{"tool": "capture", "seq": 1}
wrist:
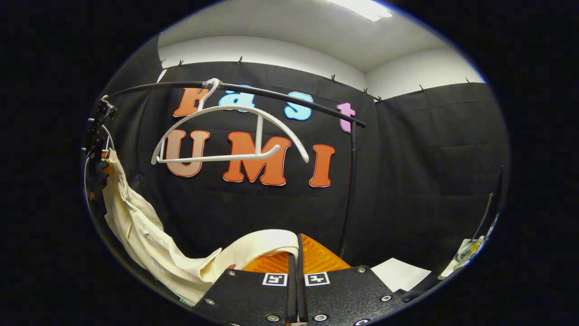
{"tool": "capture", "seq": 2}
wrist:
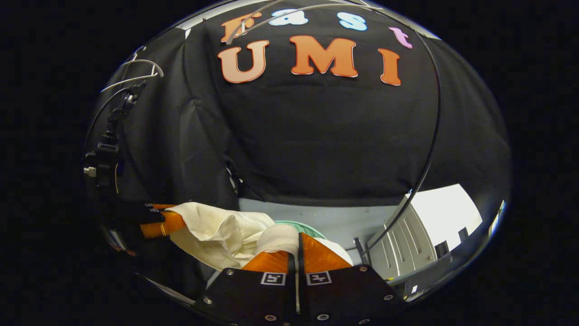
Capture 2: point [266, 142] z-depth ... 949 mm
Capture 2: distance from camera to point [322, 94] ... 737 mm
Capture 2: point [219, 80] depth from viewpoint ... 689 mm
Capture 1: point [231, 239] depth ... 810 mm
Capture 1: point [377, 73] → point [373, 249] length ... 2826 mm
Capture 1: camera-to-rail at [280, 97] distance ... 323 mm
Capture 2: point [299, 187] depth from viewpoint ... 1149 mm
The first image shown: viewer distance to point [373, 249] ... 1021 mm
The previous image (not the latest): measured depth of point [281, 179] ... 942 mm
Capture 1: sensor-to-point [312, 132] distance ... 999 mm
